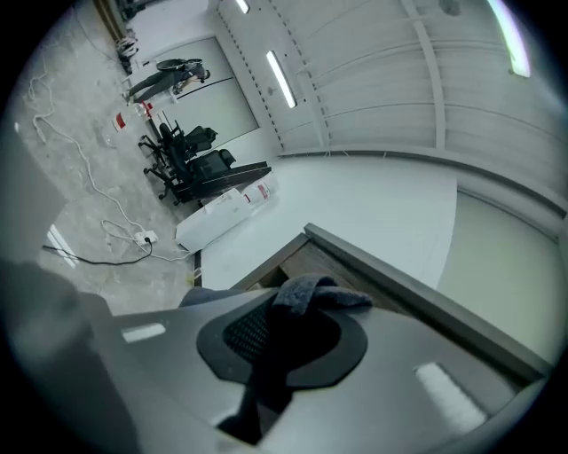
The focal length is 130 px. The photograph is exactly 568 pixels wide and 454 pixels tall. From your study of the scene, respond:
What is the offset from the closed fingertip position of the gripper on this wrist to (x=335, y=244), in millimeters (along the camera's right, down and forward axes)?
(54, -32, 20)

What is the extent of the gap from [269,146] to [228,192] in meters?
2.555

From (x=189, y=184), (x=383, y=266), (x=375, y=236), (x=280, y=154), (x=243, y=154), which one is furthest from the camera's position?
(x=280, y=154)

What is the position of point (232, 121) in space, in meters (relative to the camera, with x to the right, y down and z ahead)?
(-1.339, -2.485, 2.661)

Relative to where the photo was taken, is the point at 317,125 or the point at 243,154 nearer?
the point at 317,125

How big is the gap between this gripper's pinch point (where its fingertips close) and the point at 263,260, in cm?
82.2

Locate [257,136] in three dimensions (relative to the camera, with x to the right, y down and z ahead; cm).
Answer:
(-76.3, -223.6, 301.5)

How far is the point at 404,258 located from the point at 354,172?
1.156 m

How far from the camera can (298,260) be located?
0.136 metres

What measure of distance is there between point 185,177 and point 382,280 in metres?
1.904

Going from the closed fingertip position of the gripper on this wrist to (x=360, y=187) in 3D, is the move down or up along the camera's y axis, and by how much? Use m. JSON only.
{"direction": "up", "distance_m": 0.383}

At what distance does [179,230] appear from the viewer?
44.72 inches

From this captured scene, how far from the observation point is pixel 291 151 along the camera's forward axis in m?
3.044

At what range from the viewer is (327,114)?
181.6cm

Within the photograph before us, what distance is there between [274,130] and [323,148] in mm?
1791

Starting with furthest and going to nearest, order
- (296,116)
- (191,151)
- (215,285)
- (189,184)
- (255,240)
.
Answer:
(296,116)
(191,151)
(189,184)
(255,240)
(215,285)

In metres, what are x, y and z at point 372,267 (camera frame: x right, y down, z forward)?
(0.075, 0.039, 0.103)

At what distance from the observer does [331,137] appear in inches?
82.35

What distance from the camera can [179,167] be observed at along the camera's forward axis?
121.6cm

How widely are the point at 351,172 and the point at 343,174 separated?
0.313ft

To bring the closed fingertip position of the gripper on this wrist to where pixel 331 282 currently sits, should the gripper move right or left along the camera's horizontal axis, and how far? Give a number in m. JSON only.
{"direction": "right", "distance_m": 0.041}

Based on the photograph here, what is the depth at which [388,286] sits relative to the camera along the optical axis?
0.097 meters

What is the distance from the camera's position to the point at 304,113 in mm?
2094

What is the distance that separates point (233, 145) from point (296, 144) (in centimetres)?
152.7

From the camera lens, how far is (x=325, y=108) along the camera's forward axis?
1766mm

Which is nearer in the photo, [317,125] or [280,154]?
[317,125]

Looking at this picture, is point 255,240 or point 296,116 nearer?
point 255,240
